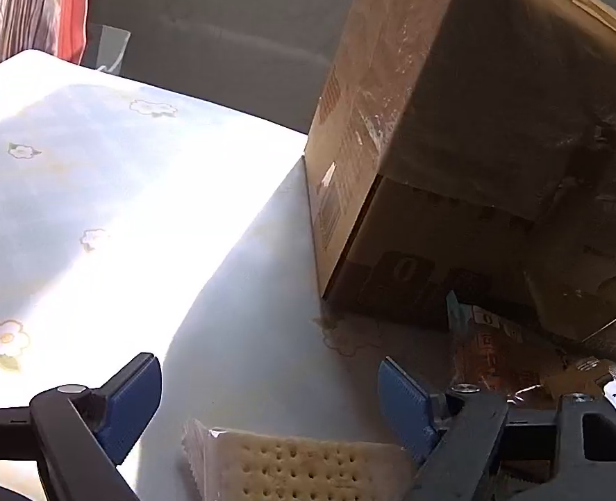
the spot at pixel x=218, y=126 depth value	0.470 metres
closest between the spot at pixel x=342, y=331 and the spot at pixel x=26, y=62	the spot at pixel x=342, y=331
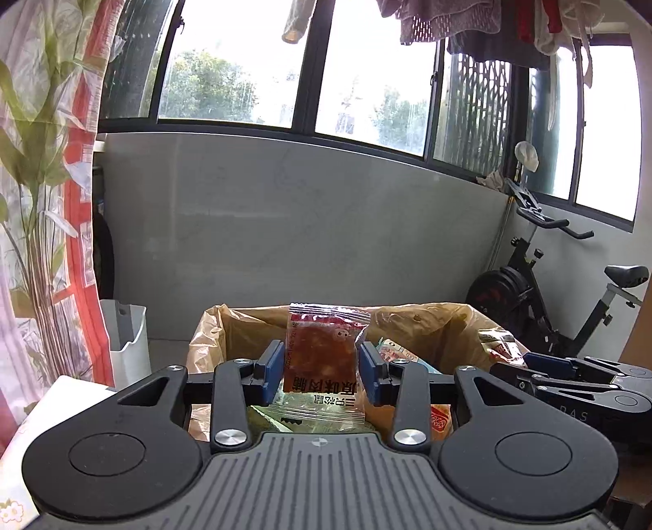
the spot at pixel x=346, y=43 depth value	1.254 metres
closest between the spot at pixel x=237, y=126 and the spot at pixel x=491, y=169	the spot at pixel x=237, y=126
